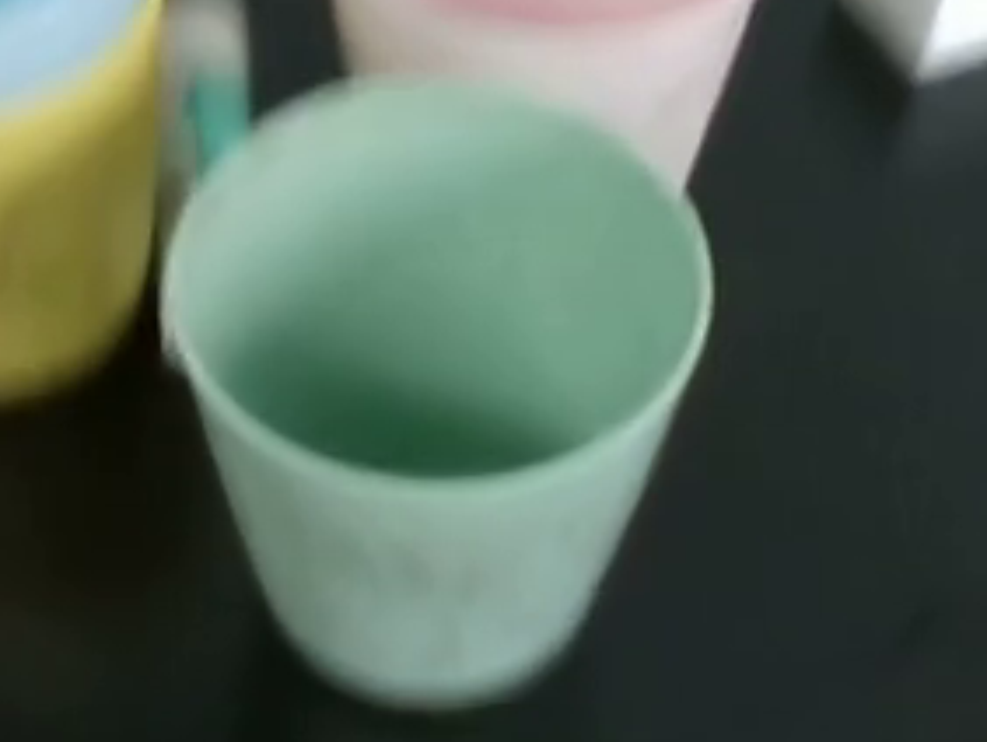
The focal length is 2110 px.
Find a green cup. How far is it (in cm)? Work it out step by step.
Position in the image: (435, 372)
Edges: (291, 640), (523, 99)
Apparent span = sqrt((523 - 291)^2 + (640 - 99)^2) = 589 px
True span: about 9.9 cm
Distance from the camera = focal length * true span / apparent span = 2110 * 9.9 / 589 = 35.5 cm
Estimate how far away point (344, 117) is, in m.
0.34
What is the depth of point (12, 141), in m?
0.34
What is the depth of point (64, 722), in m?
0.36
